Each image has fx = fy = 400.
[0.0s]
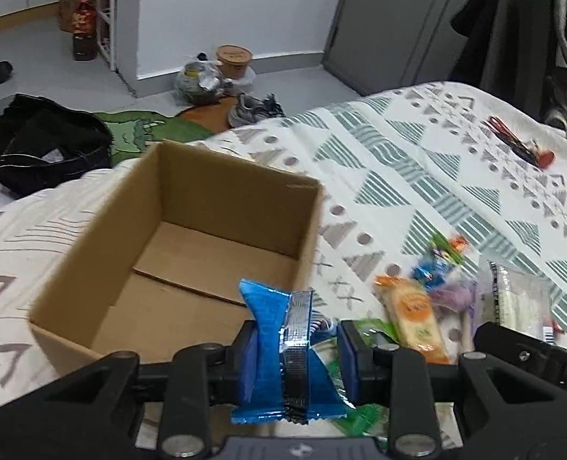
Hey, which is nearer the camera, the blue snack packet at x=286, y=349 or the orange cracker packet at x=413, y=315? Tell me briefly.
Looks like the blue snack packet.
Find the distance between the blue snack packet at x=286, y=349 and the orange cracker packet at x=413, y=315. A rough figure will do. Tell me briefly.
Just about 25 cm.
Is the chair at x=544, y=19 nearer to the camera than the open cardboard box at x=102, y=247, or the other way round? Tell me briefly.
The open cardboard box, it seems.
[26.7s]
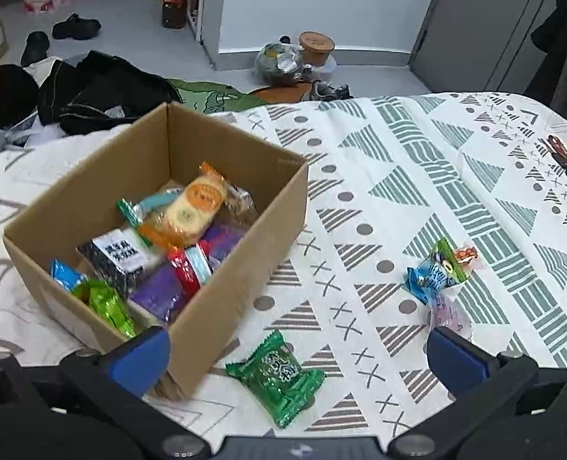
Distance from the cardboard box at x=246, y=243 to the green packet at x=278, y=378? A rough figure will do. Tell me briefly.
approx 11 cm
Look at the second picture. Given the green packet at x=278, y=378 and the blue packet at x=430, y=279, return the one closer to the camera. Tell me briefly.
That's the green packet.
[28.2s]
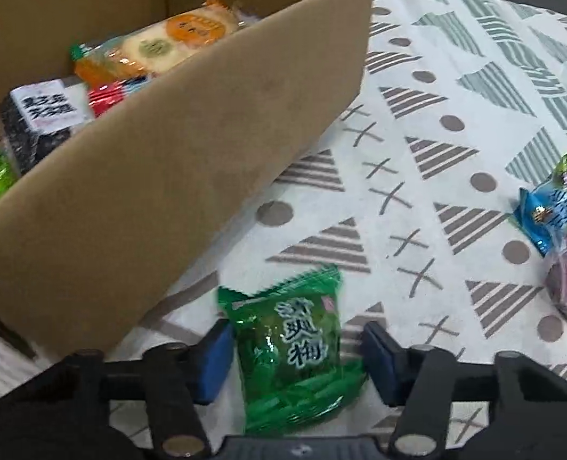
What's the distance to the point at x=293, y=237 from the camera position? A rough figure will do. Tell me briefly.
Approximately 19 cm.
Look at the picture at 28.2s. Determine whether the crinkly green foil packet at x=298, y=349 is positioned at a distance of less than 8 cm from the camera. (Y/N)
N
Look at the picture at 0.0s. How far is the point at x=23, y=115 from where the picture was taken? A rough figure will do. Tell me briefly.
Looks like 85 cm.
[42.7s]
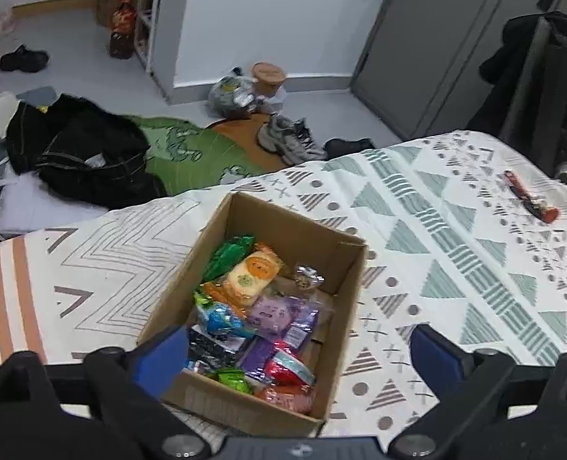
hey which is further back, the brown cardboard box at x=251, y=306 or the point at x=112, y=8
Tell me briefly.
The point at x=112, y=8 is more distant.
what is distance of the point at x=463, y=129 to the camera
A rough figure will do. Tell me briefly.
Roughly 146 cm from the viewpoint.
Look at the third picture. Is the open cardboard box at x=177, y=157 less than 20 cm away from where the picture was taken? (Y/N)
Y
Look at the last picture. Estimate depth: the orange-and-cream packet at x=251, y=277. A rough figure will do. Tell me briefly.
That's 39 cm.
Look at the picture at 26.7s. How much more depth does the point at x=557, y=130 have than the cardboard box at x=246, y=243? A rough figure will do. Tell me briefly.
by 37 cm
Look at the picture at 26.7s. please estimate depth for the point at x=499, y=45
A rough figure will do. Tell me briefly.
Depth: 124 cm.
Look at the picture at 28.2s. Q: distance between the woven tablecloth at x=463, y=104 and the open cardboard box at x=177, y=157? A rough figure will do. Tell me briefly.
About 22 cm.
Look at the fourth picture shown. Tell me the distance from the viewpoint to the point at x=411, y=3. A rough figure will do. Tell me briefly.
147 cm or so.
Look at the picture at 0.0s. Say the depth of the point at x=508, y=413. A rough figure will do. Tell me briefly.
I'd estimate 6 cm.
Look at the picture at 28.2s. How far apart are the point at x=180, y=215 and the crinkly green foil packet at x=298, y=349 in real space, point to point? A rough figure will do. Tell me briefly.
I'd say 6 cm.
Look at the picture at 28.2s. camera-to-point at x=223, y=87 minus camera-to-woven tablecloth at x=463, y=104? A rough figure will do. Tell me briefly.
About -14 cm.
